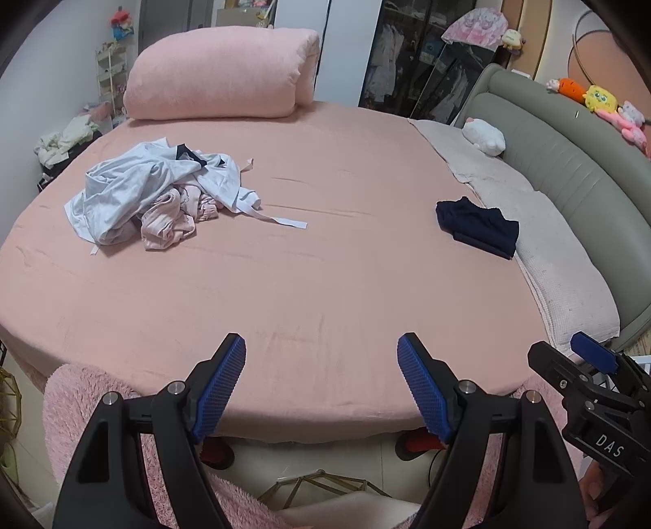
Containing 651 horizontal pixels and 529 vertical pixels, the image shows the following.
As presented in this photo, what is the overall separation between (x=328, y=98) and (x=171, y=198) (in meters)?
1.944

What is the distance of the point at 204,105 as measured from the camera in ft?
2.332

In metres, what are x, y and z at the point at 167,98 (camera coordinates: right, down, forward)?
(-0.583, -0.660, 0.655)

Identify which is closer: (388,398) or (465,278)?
(388,398)

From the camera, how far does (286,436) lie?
268 millimetres

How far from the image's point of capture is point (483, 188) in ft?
2.263

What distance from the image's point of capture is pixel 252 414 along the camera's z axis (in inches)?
9.41

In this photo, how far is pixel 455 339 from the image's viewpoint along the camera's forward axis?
336 millimetres

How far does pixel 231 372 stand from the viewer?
93 millimetres

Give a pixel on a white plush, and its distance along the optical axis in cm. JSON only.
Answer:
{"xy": [484, 136], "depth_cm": 87.1}

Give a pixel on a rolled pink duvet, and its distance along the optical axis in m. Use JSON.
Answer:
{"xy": [220, 73], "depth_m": 0.628}

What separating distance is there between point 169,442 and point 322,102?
4.723ft

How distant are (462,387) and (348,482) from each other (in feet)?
2.197

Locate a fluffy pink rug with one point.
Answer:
(81,407)

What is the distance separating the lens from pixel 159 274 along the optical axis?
0.329 m

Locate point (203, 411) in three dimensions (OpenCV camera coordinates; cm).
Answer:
(-3.7, 4.5, 6.5)

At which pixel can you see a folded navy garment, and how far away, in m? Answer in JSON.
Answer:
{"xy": [480, 226], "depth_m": 0.508}

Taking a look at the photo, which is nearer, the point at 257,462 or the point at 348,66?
the point at 257,462

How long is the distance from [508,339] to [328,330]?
33.6cm

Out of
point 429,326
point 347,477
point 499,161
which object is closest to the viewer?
point 429,326

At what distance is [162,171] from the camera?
1.101ft

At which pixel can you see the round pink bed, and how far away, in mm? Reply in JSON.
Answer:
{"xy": [326, 265], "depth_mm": 395}

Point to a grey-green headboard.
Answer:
(570,163)
